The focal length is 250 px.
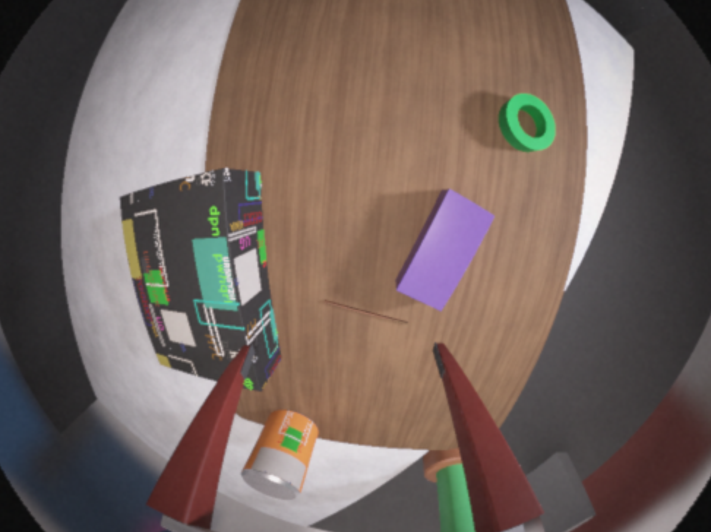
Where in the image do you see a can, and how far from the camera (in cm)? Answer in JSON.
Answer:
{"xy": [281, 455], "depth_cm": 22.2}

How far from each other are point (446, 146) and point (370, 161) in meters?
0.07

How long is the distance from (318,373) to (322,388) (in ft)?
0.08

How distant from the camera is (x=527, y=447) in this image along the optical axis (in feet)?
4.67

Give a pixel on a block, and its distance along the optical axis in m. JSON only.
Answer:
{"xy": [444, 249], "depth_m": 0.191}

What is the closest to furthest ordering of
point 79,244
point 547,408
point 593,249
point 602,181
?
point 602,181 → point 79,244 → point 593,249 → point 547,408

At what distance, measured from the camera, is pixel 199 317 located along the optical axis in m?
0.20

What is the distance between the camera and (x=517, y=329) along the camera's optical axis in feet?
0.75

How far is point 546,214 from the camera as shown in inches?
7.64

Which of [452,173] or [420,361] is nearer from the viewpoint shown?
[452,173]

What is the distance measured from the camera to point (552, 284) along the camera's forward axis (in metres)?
0.21

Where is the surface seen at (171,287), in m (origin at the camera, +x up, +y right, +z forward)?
(-0.019, -0.170, 0.192)

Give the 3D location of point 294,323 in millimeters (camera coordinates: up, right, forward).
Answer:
(-60, -63, 255)

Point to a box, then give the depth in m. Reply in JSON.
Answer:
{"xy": [202, 272], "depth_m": 0.183}

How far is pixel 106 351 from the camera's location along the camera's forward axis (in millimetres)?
356

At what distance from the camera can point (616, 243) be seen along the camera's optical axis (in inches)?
36.44

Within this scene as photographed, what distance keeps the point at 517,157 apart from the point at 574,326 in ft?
5.09

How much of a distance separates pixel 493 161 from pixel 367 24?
0.18m

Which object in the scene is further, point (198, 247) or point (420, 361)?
point (420, 361)

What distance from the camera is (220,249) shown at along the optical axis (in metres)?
0.17
